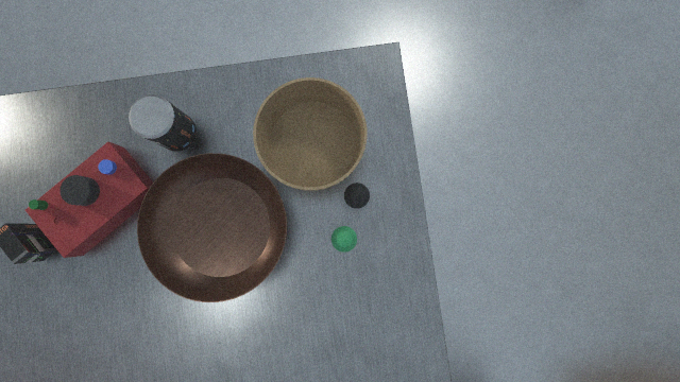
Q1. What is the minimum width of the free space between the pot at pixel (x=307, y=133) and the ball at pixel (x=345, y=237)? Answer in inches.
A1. 2.7

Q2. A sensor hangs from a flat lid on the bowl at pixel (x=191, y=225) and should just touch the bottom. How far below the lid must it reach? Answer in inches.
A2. 2.1

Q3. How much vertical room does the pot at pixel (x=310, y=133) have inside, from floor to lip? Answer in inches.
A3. 3.3

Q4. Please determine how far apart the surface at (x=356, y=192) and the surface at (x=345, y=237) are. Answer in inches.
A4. 2.9

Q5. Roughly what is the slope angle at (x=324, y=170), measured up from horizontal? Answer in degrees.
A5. 0

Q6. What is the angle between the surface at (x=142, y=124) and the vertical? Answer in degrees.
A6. 90

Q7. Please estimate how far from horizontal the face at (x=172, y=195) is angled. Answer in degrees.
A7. 40

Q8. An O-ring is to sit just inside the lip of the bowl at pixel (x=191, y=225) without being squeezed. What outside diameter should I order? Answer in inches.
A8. 9.0

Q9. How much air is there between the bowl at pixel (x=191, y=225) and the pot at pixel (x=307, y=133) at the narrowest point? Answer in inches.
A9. 0.3

